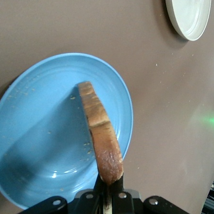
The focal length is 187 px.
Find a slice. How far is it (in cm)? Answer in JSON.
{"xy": [99, 133], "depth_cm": 14.5}
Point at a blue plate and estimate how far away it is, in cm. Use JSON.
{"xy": [39, 138], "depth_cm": 21.3}
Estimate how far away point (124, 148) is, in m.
0.302
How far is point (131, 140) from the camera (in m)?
0.357
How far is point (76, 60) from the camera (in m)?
0.231
